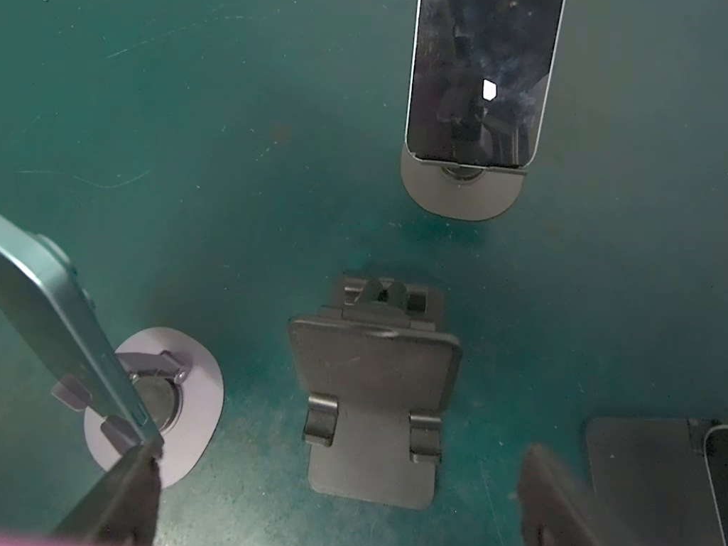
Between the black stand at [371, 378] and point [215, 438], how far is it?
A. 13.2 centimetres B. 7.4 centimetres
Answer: A.
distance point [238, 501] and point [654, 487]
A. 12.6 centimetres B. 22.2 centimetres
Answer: B.
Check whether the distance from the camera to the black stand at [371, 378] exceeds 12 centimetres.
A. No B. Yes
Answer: B.
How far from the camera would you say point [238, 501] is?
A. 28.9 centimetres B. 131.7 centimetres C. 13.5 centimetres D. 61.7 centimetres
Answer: A.
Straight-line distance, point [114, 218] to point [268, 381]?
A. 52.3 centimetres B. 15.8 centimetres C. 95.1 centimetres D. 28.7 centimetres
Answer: B.
